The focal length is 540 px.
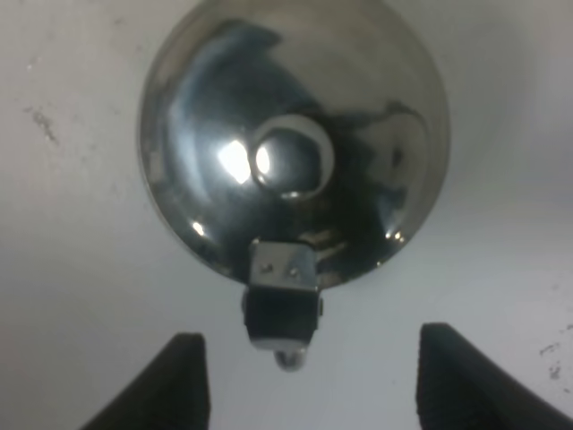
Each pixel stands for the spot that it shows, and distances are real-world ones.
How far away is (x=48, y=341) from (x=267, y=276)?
0.161 m

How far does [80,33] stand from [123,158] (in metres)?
0.050

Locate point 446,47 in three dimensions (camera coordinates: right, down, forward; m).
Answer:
(0.059, -0.064, 0.207)

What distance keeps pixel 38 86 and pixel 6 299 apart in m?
0.095

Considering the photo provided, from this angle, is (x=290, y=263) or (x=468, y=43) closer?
(x=290, y=263)

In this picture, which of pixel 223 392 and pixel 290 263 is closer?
pixel 290 263

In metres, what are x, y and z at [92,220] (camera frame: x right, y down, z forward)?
(-0.083, 0.002, 0.231)

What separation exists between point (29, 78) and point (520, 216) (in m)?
0.203

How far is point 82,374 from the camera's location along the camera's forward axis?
0.816 feet

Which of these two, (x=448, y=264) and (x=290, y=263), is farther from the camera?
(x=448, y=264)

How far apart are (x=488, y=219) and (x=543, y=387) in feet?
0.261

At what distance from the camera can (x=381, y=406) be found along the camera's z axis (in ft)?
0.801

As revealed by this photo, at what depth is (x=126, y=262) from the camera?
0.235m

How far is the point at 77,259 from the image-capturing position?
0.773 feet

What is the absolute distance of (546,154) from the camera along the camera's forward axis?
0.703 feet

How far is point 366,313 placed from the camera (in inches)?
9.23

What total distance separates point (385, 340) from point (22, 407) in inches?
6.65

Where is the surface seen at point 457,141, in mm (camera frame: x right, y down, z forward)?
(66, -29, 215)

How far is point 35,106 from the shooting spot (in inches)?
8.72

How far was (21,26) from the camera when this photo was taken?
0.215 metres

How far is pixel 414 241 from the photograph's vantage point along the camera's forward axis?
22.6cm
